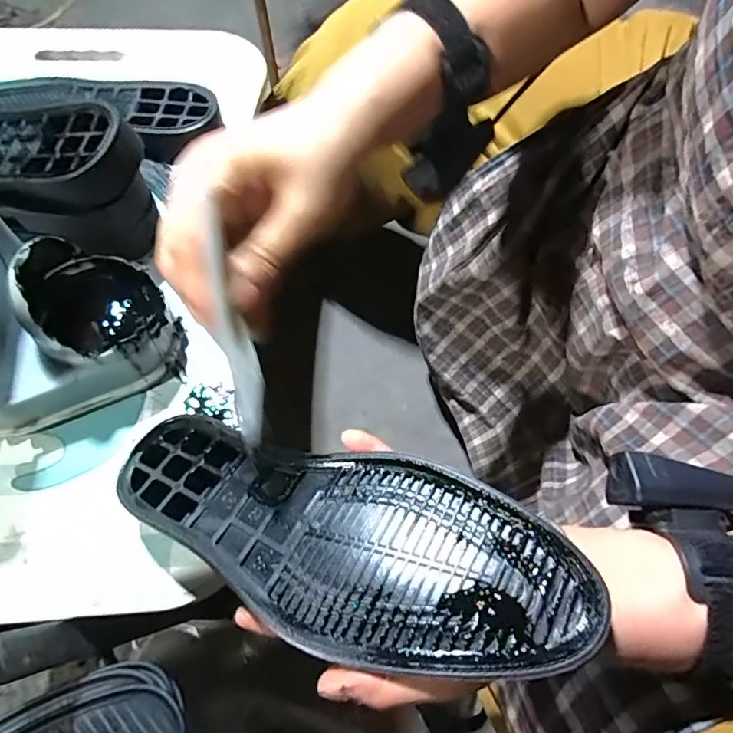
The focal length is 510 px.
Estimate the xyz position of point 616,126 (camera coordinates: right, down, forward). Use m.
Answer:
(0.199, -0.191, 0.406)

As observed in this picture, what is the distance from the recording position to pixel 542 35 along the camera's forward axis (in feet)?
1.04

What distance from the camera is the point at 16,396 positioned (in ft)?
1.11

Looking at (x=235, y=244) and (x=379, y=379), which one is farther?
(x=379, y=379)

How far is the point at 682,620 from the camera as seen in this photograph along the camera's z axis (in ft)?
0.77

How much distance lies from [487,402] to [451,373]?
0.192 feet

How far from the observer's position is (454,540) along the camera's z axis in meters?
0.25

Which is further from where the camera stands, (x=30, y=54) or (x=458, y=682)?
(x=30, y=54)

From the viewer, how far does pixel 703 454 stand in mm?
345

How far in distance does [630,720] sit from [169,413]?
352 mm

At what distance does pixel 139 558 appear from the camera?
1.137 ft

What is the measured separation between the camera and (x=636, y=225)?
368mm

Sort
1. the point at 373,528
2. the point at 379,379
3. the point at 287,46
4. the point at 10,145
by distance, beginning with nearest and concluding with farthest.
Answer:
the point at 373,528 → the point at 10,145 → the point at 379,379 → the point at 287,46

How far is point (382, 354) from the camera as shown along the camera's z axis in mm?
799

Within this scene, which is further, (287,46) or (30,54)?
(287,46)

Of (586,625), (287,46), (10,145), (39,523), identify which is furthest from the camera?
(287,46)

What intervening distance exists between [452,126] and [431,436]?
0.51m

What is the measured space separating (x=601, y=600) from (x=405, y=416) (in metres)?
0.55

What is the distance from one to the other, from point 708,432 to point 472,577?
0.730 feet

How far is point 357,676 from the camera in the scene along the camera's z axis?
225 millimetres

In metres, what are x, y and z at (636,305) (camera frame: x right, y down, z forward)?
(0.190, -0.043, 0.359)

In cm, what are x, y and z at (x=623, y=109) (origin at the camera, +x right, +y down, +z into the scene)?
(20.1, -20.1, 39.9)
